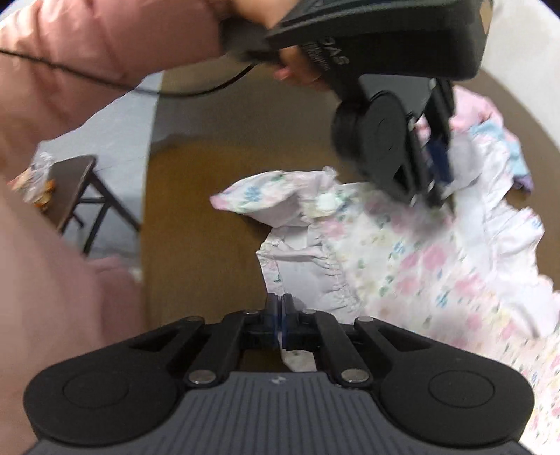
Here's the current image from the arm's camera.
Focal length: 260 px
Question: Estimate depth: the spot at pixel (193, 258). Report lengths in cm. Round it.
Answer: 20 cm.

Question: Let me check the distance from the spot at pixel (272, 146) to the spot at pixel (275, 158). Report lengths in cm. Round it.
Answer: Best guess: 2 cm.

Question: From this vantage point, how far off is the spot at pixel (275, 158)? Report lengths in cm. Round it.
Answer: Maybe 24 cm.

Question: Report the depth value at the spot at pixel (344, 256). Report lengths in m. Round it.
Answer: The spot at pixel (344, 256) sits about 0.19 m away.

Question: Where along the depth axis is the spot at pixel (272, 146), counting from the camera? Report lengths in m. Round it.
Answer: I'd say 0.25 m.

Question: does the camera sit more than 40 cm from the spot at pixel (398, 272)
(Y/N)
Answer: N.

